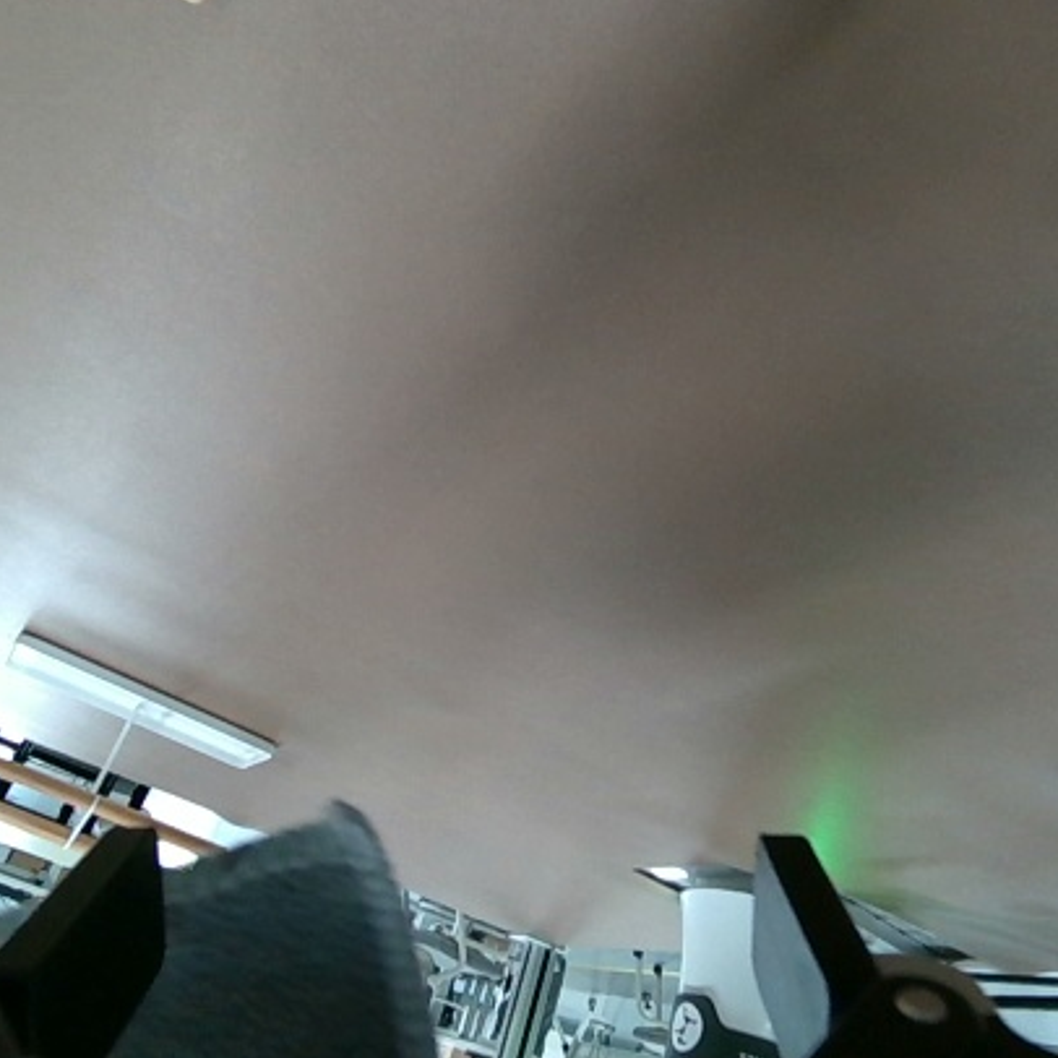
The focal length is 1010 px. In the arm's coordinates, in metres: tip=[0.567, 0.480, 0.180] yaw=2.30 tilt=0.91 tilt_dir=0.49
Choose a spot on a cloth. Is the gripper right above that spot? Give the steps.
Cloth: pixel (282, 991)
Where the gripper would land: (686, 156)
Offset right in the picture ≈ -0.023 m
Offset up in the picture ≈ -0.009 m
Picture right, in the arm's axes = (cos(yaw), sin(yaw)) = (cos(2.30), sin(2.30)) = (-0.666, 0.746)
Picture up, in the arm's axes = (-sin(yaw), cos(yaw)) = (-0.746, -0.666)
Move = offset right × picture right + offset up × picture up = -0.023 × (-0.666, 0.746) + (-0.009) × (-0.746, -0.666) = (0.022, -0.011) m
New position = tip + move = (0.567, 0.480) + (0.022, -0.011) = (0.589, 0.469) m
Length of the move = √(0.022² + (-0.011)²) = 0.025 m
Lined up (within 0.02 m)? 0.025 ≥ 0.02, so no
